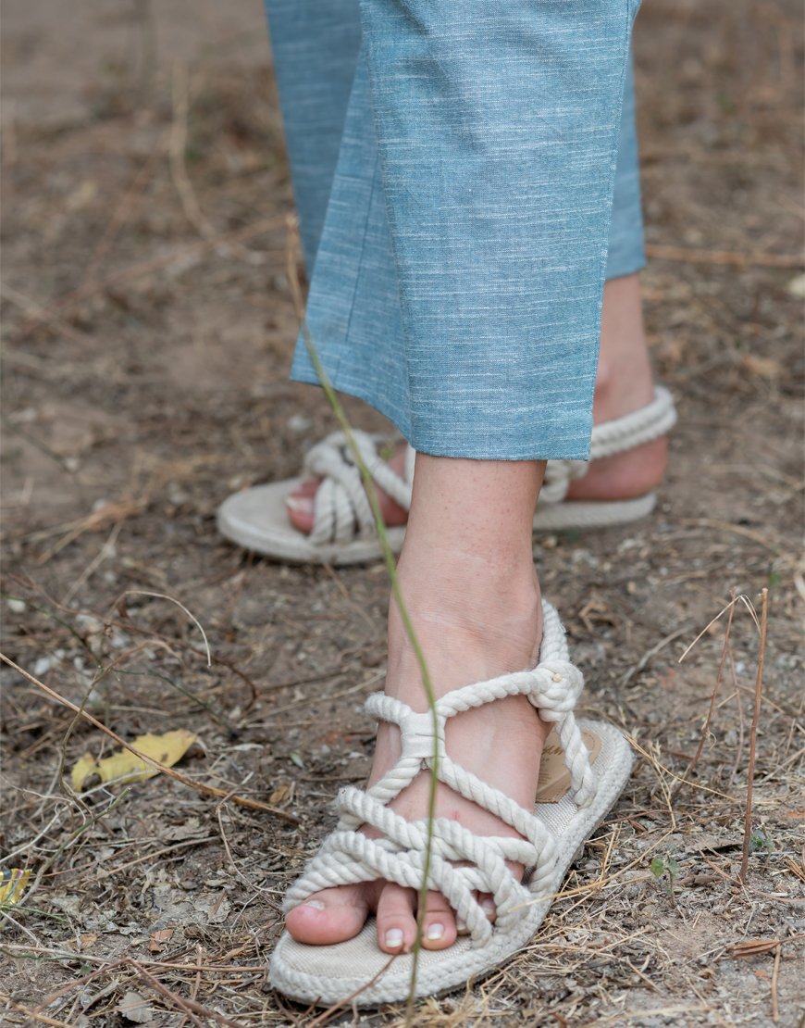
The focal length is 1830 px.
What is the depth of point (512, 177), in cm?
78.9
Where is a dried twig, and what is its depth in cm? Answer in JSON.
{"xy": [755, 737], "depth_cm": 85.5}
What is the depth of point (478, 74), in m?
0.78
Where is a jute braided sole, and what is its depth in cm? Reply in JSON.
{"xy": [464, 956], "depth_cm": 76.8}
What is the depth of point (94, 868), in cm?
87.7
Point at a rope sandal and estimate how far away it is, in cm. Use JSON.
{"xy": [353, 509], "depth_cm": 112.2}
